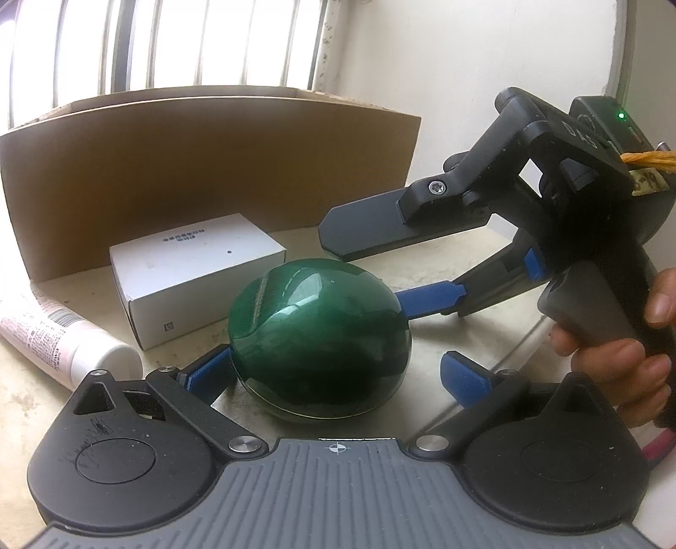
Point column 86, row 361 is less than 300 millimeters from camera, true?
yes
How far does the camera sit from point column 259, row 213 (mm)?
262 millimeters
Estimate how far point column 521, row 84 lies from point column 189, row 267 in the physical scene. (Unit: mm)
662 millimeters
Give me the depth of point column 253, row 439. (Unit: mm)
64 millimeters
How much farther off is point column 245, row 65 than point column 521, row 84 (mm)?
132 millimeters
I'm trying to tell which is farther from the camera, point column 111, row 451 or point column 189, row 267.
point column 189, row 267
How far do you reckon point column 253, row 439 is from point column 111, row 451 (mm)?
34 millimeters
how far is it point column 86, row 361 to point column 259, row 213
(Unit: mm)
188 millimeters
